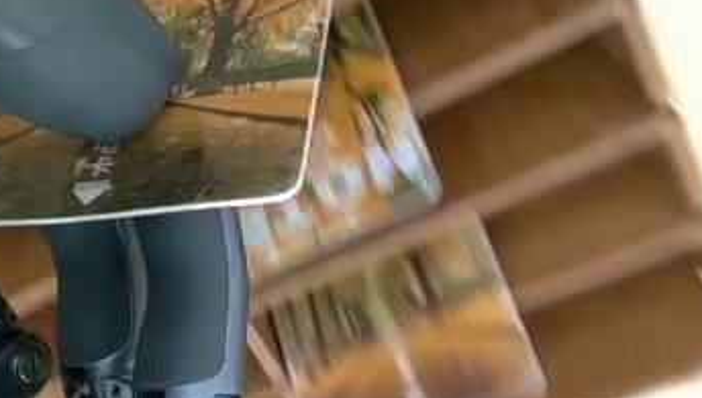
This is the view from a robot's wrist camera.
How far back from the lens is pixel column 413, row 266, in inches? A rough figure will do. Roughly 9in
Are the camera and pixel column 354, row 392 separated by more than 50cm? No
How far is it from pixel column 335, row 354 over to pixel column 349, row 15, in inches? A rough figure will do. Roughly 3in
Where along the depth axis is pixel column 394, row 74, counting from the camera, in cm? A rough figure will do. Roughly 20cm
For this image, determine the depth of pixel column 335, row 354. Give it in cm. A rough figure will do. Roughly 23cm
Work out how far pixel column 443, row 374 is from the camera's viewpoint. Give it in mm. Roughly 223mm
